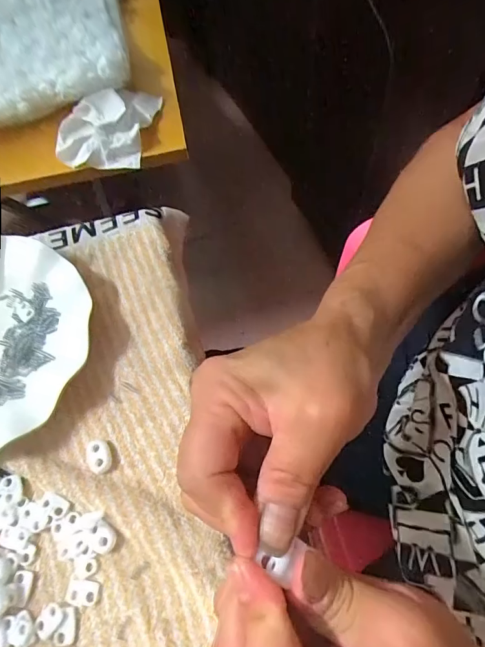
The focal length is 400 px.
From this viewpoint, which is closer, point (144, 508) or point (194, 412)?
point (194, 412)

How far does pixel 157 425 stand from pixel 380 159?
543mm

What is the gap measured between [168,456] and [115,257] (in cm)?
17.9

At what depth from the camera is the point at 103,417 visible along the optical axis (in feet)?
0.934

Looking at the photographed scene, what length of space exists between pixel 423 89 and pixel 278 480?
0.458 meters

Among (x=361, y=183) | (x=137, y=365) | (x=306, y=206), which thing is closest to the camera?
(x=137, y=365)

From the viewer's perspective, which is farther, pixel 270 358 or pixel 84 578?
pixel 84 578

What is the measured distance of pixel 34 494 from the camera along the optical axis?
26.3 centimetres

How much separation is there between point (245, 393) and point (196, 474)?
0.117 feet

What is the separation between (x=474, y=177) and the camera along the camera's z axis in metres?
0.229

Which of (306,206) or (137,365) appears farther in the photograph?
(306,206)

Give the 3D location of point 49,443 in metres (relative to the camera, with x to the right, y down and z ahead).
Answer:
(-0.135, 0.084, 0.277)

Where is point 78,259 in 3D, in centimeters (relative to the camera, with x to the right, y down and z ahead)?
(-14.3, -5.5, 35.0)

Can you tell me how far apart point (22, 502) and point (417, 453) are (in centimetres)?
26.7

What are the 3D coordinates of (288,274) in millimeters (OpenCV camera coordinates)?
(103, -109, 889)

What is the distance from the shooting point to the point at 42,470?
0.260 metres

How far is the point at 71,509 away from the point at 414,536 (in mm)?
230

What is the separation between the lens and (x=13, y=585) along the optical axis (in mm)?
236

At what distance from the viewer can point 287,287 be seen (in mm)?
909

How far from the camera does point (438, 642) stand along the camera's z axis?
0.454 feet

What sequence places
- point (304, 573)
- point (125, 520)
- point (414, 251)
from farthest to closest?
point (125, 520)
point (414, 251)
point (304, 573)

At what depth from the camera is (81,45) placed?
0.433 meters

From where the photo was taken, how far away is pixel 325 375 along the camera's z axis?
0.490ft
